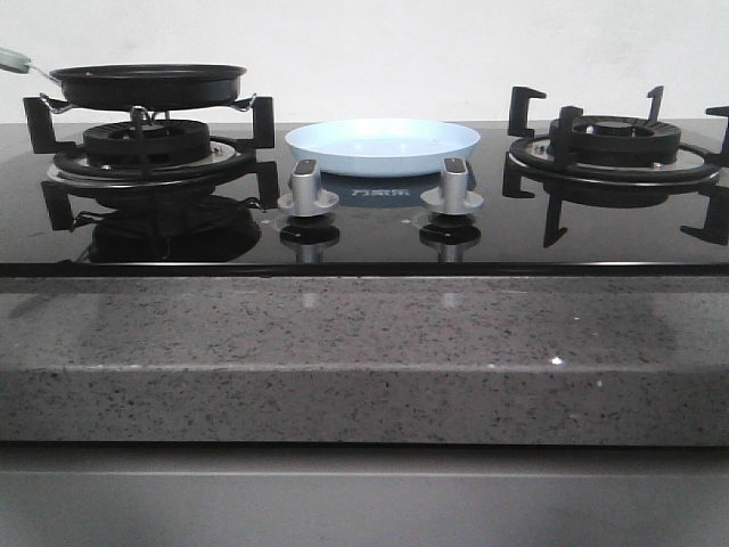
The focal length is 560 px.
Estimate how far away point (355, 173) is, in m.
0.464
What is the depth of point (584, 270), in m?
0.311
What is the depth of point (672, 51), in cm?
74.9
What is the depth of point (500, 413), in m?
0.241
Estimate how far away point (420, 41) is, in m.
0.748
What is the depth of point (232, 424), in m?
0.246
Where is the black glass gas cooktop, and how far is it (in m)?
(379, 227), 0.848 m
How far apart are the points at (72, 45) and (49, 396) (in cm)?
68.9
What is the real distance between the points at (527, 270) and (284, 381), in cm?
15.2
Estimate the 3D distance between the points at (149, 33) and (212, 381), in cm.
67.2
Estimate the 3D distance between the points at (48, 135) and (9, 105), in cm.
37.9
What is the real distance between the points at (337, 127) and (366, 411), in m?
0.426
